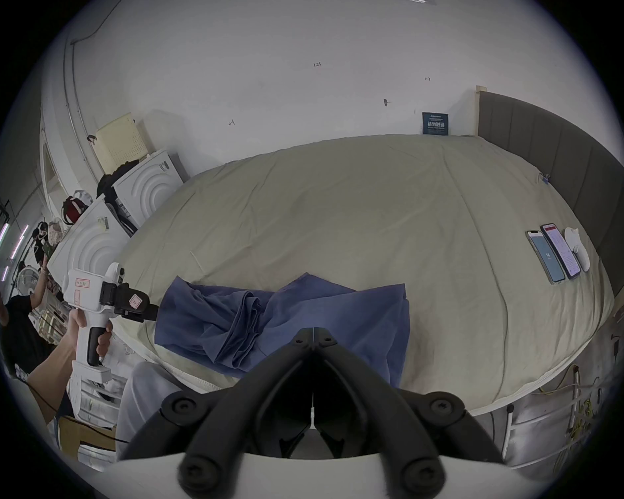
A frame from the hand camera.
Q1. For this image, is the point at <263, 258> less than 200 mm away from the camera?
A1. No

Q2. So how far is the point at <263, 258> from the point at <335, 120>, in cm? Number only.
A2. 99.5

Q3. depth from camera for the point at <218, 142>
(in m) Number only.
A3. 1.125

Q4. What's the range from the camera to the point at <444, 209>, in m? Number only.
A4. 0.348

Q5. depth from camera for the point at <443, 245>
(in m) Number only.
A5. 0.291

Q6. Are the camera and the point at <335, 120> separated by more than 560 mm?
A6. Yes

